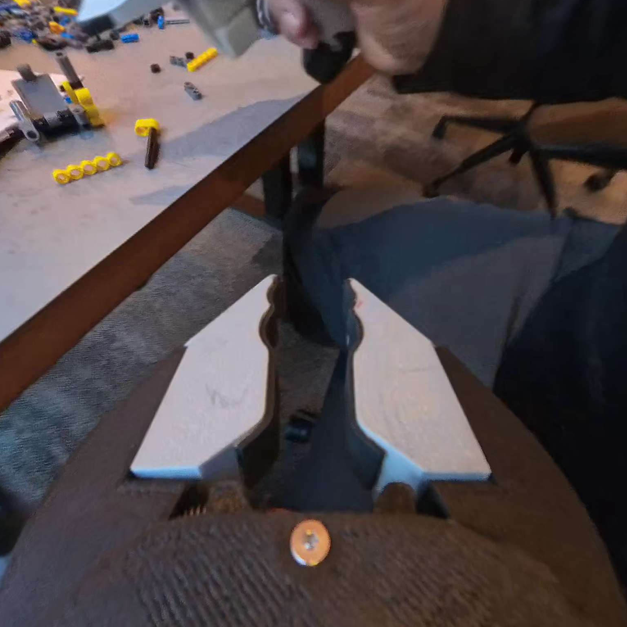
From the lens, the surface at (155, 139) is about 0.225 metres away.
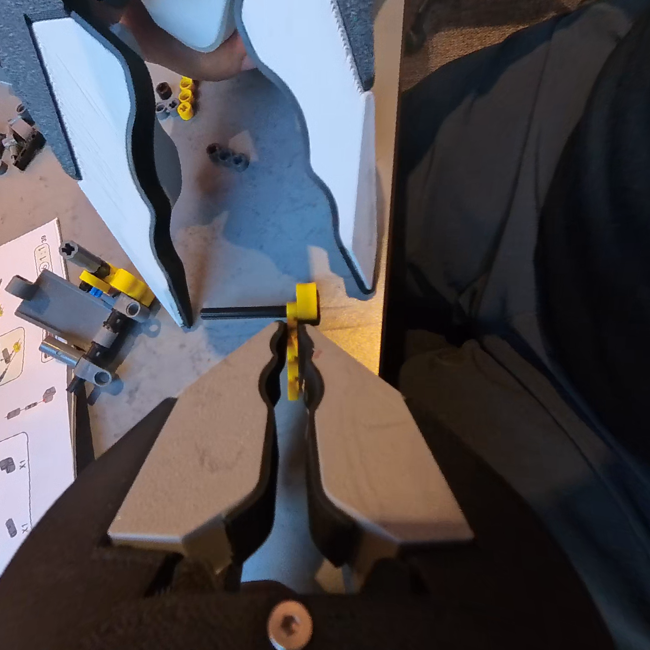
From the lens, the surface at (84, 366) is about 0.149 metres away.
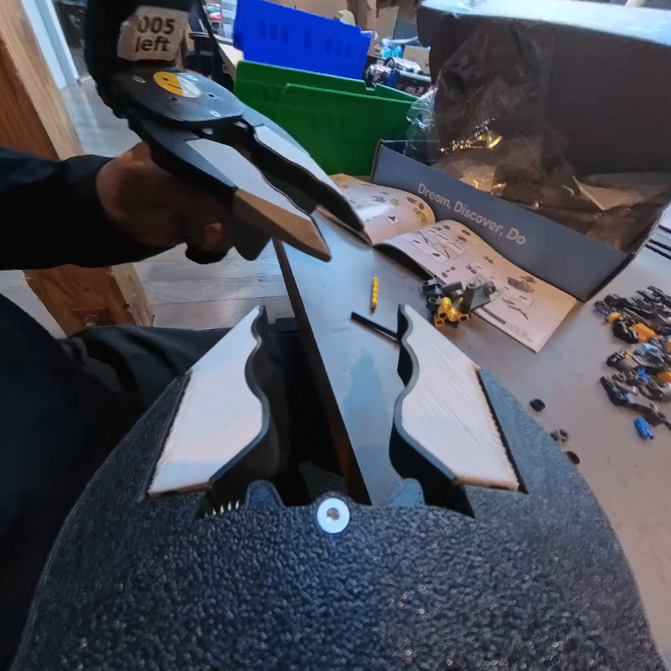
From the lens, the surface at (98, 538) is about 0.052 metres away.
